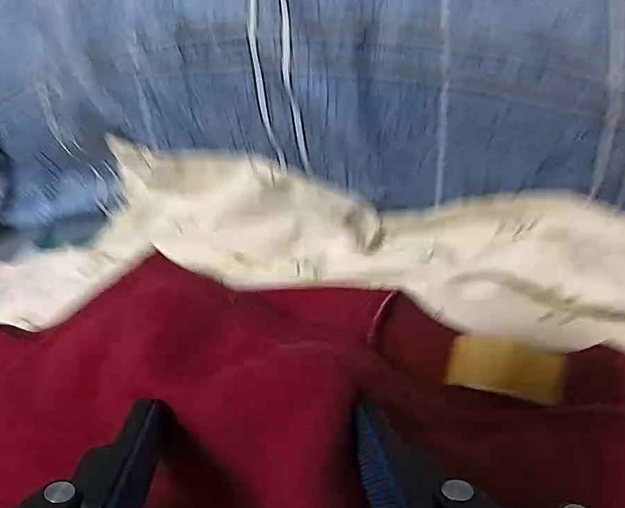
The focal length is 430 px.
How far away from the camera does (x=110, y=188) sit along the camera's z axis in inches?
10.54

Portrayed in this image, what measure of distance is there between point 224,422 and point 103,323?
0.212 ft

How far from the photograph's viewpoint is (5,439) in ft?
0.370

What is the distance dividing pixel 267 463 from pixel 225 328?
0.051 m

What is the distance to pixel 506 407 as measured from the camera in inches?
4.93

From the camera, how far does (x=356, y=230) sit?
212mm

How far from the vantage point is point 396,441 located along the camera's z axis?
9.0 cm

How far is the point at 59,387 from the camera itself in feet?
0.411

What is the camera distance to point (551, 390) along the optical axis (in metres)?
0.130

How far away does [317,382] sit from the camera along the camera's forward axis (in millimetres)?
113

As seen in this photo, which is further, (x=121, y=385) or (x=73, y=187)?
(x=73, y=187)

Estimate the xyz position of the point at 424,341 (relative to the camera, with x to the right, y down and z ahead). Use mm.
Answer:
(41, 30, 148)

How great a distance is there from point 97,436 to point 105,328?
4.1 centimetres

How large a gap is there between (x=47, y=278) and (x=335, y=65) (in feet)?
0.617

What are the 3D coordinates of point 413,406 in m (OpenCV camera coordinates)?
(0.030, 0.043, 0.117)

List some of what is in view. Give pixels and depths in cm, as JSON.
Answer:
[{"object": "cream cloth", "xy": [488, 251], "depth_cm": 17.6}, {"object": "red garment", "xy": [215, 376], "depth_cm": 12.0}, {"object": "tan label", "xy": [503, 369], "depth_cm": 13.0}]

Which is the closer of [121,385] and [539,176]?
[121,385]
